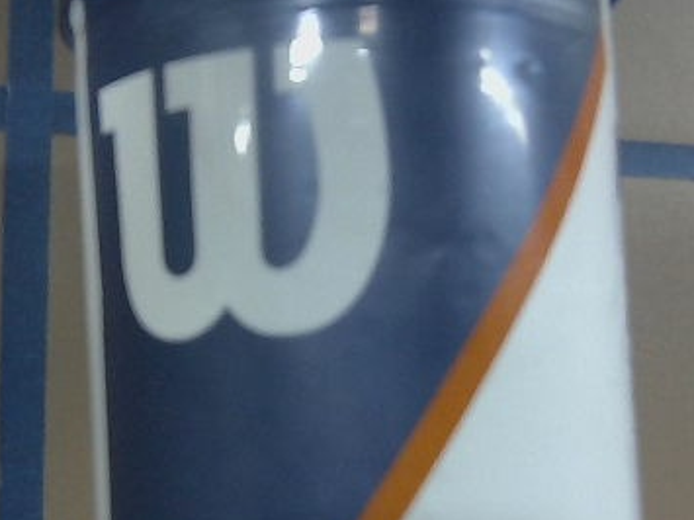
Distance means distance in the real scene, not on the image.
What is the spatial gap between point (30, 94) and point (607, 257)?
0.463 ft

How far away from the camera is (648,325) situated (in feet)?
0.811

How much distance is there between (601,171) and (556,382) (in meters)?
0.025

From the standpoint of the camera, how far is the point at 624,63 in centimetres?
25.2

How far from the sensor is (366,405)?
9.4cm

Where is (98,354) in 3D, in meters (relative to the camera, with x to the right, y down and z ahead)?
(-0.029, 0.011, 0.105)

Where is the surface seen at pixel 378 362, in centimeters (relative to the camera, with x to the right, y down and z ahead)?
(0.3, 1.1, 9.4)

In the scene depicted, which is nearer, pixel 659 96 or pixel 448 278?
pixel 448 278

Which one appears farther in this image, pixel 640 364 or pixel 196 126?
pixel 640 364

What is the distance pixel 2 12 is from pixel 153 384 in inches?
5.26

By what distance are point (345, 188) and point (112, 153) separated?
0.090 feet

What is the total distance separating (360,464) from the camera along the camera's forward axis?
0.308ft

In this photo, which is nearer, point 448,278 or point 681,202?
point 448,278

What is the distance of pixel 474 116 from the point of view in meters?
0.096

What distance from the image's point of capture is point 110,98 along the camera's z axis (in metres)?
0.101

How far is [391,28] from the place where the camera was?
94 millimetres

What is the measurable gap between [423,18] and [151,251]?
0.038 m

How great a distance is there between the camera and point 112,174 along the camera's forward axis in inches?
3.97

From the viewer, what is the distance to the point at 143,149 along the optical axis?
9.8cm

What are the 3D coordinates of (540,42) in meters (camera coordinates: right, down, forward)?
(0.021, -0.023, 0.100)

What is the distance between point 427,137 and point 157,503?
4.9 centimetres
